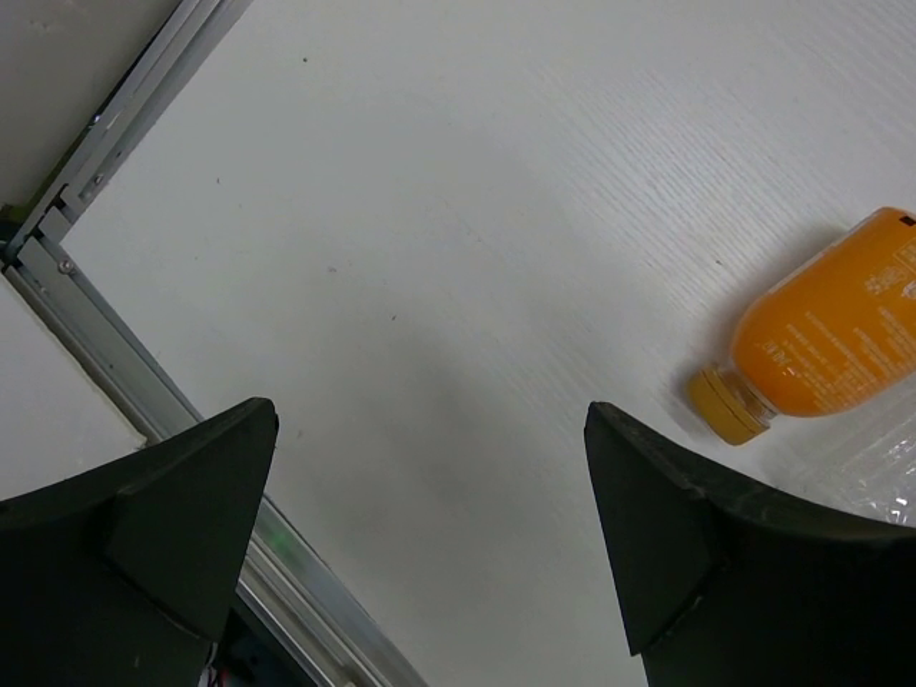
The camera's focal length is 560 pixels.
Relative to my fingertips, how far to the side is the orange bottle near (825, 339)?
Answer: 6.4 in right
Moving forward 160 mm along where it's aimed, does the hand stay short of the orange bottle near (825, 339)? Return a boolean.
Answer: false
